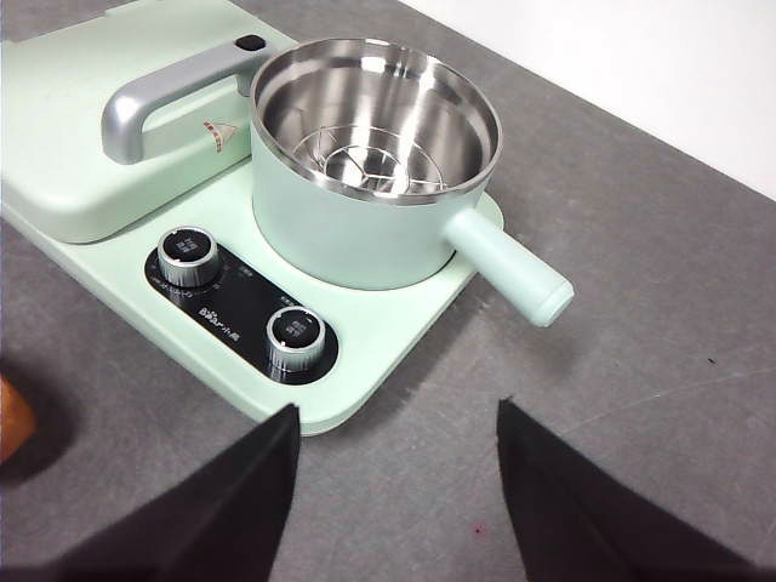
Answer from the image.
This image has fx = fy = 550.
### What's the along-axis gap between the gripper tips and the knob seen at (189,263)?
20.0 centimeters

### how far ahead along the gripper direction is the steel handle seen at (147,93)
24.1 centimeters

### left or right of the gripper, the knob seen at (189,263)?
left

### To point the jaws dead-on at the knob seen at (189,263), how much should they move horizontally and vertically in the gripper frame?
12.2 centimeters left and 3.0 centimeters down

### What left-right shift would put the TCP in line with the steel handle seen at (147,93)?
14.8 centimeters left

